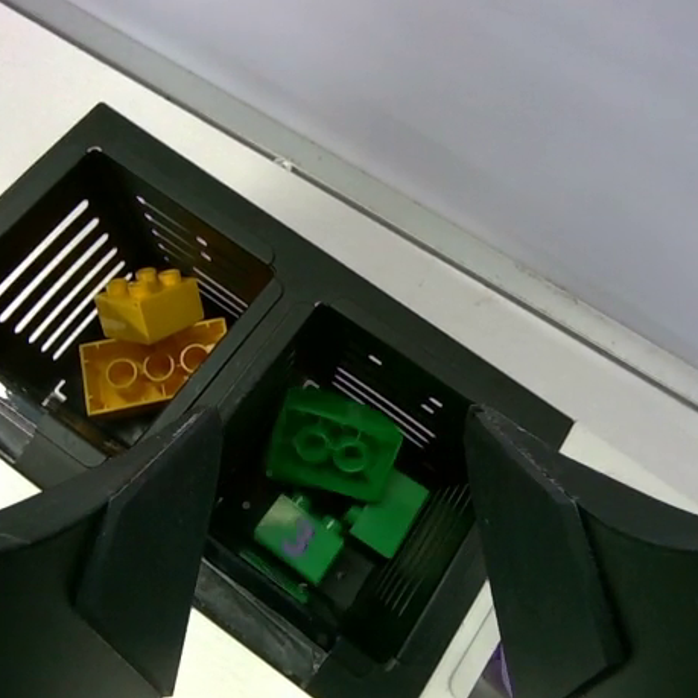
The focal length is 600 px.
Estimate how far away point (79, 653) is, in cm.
7.4
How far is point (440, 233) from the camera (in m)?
0.36
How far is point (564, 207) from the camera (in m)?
0.30
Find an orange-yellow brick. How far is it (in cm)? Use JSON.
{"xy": [157, 306], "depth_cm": 24.6}
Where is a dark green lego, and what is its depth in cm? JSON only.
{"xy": [333, 444], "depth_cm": 23.2}
